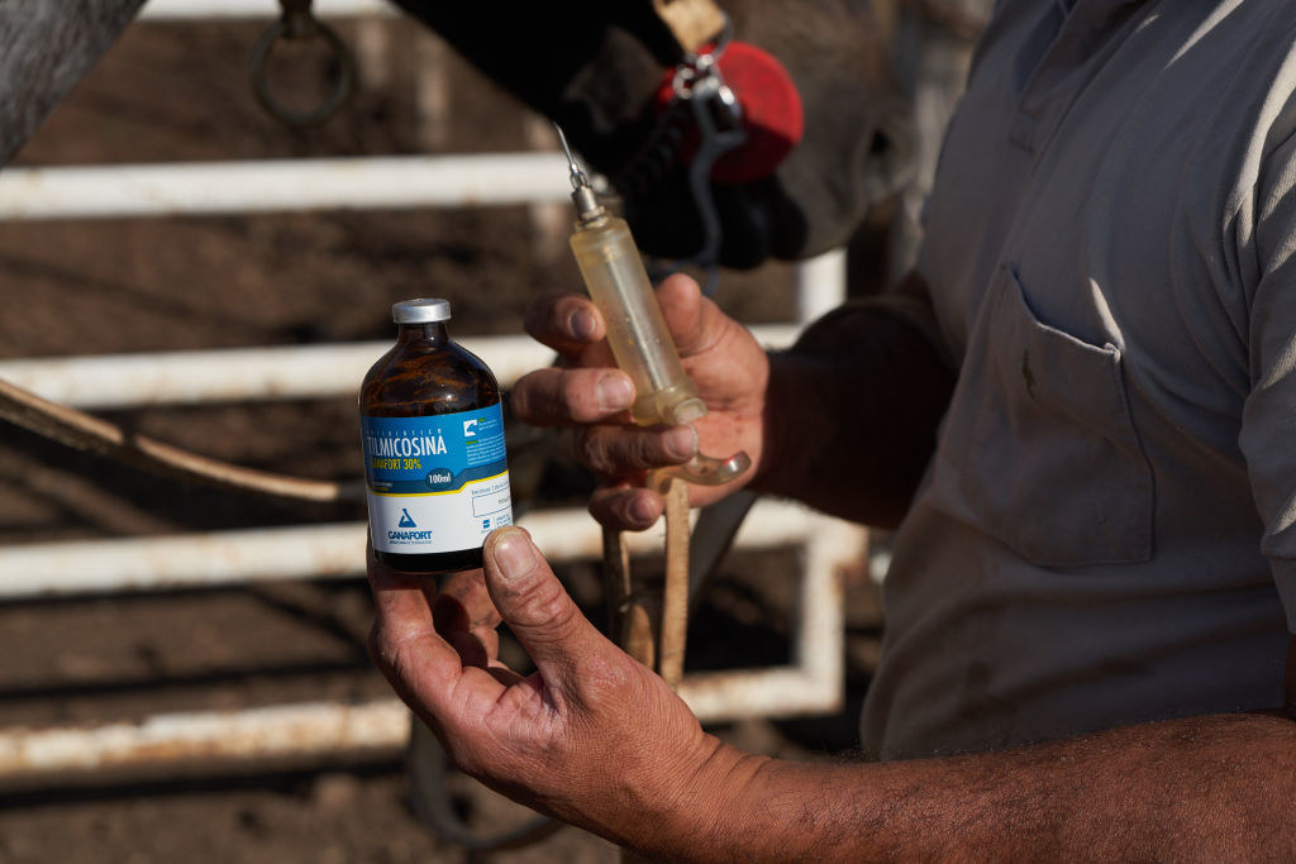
Depth estimate for the amber glass bottle, please. A rough figure will do. Reply in plain English.
=> Somewhere near 68 centimetres.
How far should the jaws open to grab the shirt pocket? A rough figure will do. Reply in plain English.
=> It's about 12 centimetres across.
How wide do my fingers need to spread to hold the metal ring at (x=333, y=98)? A rough figure will do. Reply in plain English.
=> Just about 6 centimetres.
Tell me the actual length of the syringe. A rough figure will do. Reply in plain English.
=> I make the syringe about 16 centimetres.
